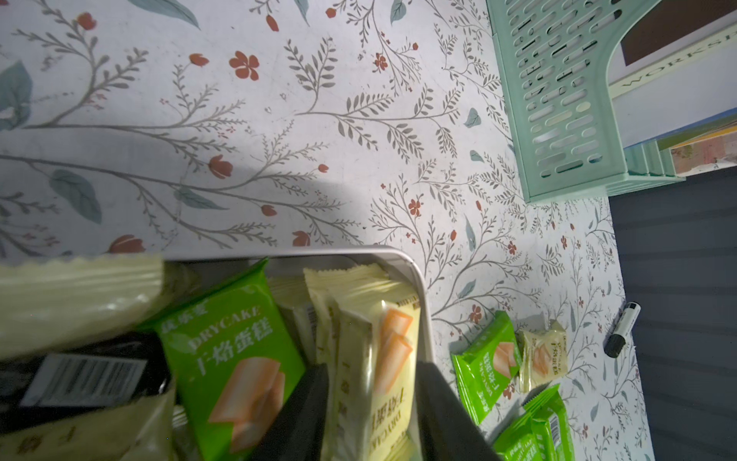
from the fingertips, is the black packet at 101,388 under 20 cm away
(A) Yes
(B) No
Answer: (A)
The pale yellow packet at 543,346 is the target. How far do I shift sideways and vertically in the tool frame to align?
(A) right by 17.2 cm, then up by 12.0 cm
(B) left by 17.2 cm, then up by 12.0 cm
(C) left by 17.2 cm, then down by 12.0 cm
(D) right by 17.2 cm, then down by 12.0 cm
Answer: (D)
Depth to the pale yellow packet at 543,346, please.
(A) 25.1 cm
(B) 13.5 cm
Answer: (A)
